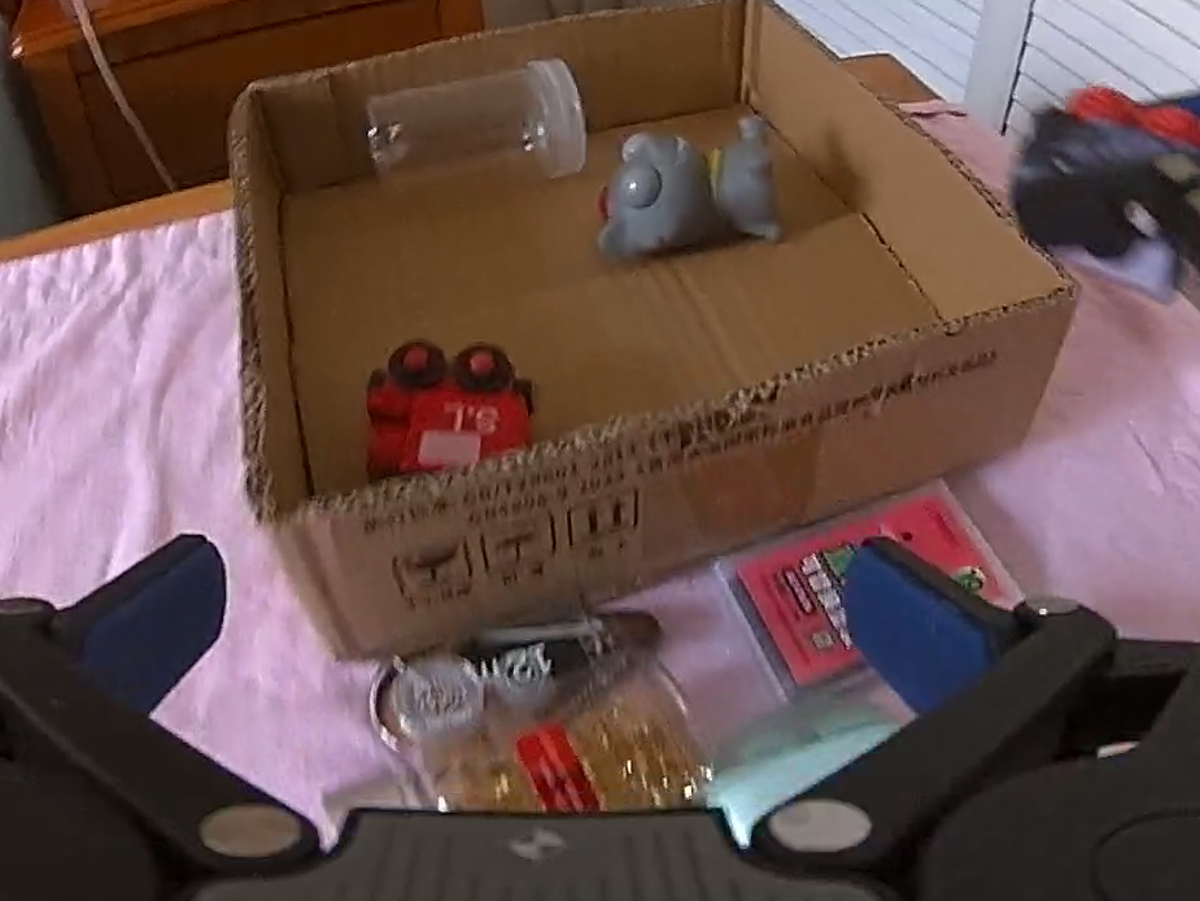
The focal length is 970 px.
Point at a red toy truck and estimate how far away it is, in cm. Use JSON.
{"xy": [450, 413], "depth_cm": 29.4}
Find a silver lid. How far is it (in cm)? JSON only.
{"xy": [441, 696], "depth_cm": 25.9}
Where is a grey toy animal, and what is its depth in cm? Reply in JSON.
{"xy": [677, 199], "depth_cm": 36.8}
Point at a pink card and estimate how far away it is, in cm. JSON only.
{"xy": [793, 616], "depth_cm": 27.3}
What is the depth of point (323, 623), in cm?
25.8
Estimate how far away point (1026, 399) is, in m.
0.30
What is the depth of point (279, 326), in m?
0.34
